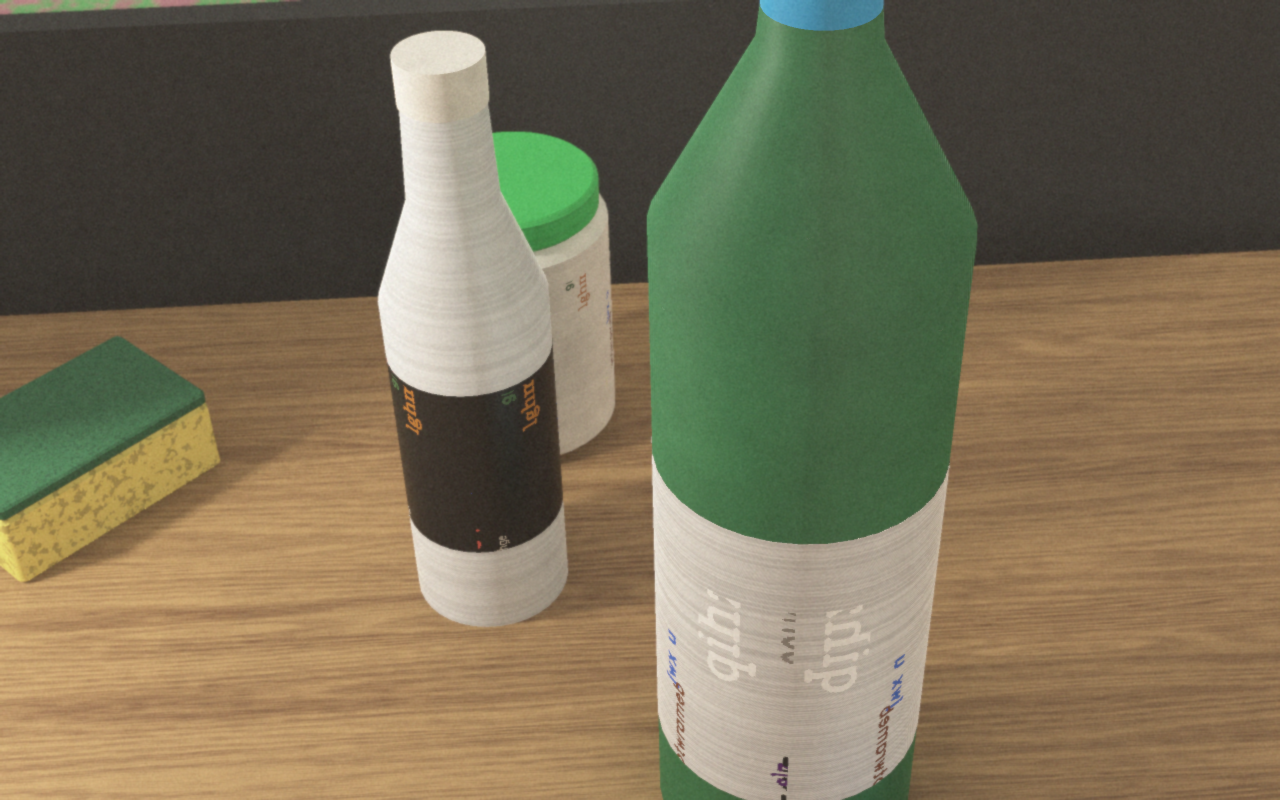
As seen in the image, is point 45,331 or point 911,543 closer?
point 911,543

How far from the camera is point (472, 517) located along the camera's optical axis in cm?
61.7

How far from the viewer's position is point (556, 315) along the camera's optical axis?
2.226 feet

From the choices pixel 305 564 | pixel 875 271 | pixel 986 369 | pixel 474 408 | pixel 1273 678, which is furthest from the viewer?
pixel 986 369

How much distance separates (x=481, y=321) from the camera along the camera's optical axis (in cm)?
56.5

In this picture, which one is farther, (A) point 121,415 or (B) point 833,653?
(A) point 121,415

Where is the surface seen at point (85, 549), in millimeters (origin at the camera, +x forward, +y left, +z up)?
(692, 229, -62)

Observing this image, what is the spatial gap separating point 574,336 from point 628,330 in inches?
4.51

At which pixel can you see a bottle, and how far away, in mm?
(469,353), 570 mm

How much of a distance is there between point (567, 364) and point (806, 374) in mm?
281

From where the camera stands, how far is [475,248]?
0.558 metres

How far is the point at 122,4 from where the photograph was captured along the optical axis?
2.891 metres

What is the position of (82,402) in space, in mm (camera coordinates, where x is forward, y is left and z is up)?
(703, 234, -1)

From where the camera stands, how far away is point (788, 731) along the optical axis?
51.1 centimetres

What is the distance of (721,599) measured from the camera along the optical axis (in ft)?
1.594

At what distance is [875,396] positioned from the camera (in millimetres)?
433

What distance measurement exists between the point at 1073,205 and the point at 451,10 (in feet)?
1.117

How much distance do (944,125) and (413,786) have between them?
1.455 feet
